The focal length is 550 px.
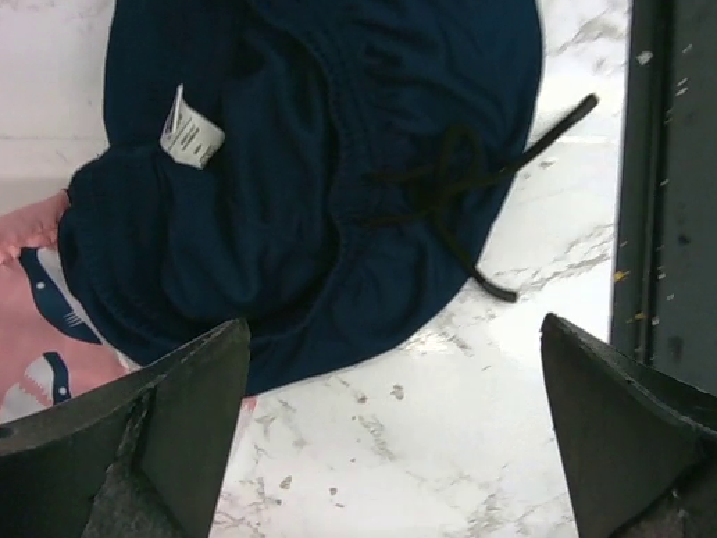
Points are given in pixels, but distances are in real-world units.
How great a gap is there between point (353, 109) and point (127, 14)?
0.508ft

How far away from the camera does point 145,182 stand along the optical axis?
315 millimetres

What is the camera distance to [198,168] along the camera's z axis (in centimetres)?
30.3

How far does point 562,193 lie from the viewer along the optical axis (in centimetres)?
34.4

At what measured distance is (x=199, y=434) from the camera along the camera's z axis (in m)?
0.115

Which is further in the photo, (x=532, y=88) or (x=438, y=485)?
(x=438, y=485)

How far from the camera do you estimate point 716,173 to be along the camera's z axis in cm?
32.8

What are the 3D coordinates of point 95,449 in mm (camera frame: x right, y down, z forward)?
(-36, 25, 78)

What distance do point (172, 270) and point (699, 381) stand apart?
1.119 ft

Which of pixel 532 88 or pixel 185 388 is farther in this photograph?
pixel 532 88

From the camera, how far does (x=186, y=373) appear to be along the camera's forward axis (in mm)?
109

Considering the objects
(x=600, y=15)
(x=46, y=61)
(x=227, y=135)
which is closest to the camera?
(x=227, y=135)

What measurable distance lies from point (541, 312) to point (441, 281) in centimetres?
7.2

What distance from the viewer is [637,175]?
34.1 centimetres

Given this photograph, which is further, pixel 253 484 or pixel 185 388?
pixel 253 484

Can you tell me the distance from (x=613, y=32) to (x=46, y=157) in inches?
15.07

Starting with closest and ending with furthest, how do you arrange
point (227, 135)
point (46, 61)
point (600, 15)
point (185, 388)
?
point (185, 388), point (227, 135), point (600, 15), point (46, 61)

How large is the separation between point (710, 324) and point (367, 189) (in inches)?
9.49

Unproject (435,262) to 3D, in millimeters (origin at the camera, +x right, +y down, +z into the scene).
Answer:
(49, -4, 344)

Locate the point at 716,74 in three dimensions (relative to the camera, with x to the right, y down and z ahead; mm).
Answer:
(224, -122, 321)

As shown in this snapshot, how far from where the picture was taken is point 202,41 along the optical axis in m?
0.320

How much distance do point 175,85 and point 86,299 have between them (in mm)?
139

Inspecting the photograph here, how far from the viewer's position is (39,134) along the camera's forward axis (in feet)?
1.249
